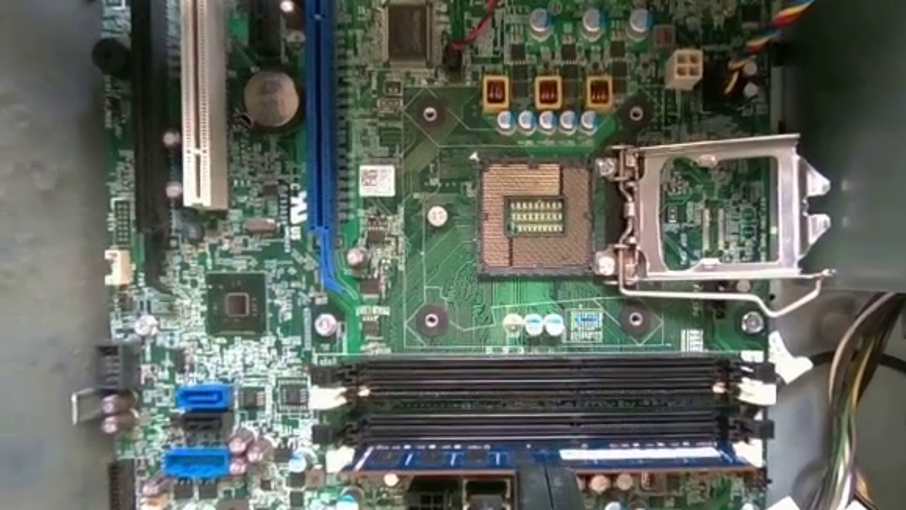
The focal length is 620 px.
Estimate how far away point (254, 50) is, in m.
0.220
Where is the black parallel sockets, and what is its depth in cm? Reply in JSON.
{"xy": [532, 384], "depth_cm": 22.4}
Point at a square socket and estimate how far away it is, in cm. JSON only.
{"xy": [535, 216], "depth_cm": 22.6}
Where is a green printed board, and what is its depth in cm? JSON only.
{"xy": [453, 282], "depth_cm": 22.8}
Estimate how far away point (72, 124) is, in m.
0.214
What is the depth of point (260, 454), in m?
0.224
